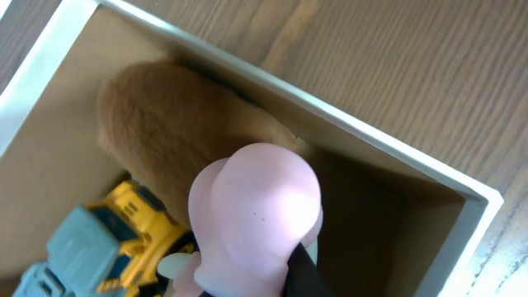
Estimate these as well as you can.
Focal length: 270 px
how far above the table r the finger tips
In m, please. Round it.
The drop is 0.09 m.
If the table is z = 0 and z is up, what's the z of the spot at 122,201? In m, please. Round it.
Its height is 0.06 m.
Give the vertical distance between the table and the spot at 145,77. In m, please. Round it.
Its height is 0.08 m.
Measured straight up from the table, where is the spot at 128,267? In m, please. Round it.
It's 0.07 m up.
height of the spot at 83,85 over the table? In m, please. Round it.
Its height is 0.08 m.
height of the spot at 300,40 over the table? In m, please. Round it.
It's 0.00 m up.
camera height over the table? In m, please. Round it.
The camera is at 0.18 m.
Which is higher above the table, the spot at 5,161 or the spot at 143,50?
The spot at 5,161 is higher.
